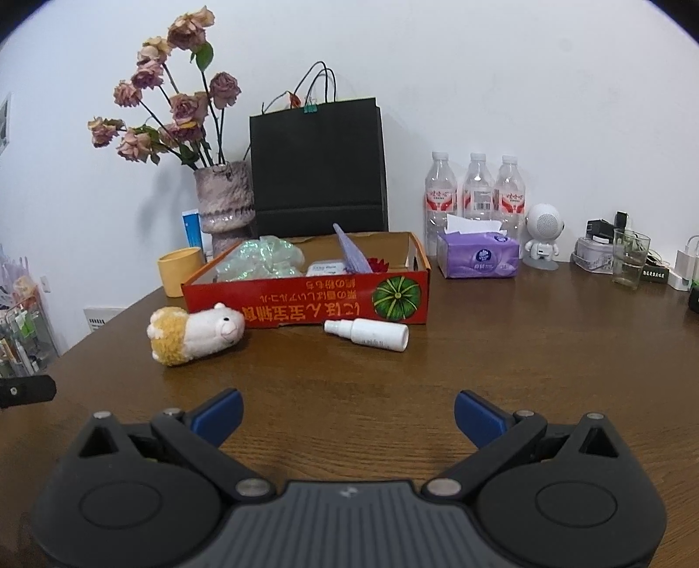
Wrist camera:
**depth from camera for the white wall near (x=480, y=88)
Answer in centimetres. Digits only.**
51.0

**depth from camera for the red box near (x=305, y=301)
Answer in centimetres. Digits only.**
39.6

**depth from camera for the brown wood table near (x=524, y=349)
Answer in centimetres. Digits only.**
33.0

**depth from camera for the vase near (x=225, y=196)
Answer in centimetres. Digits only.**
60.8

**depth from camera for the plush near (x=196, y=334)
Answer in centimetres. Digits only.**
33.8

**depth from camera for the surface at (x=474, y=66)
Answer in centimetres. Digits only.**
48.9

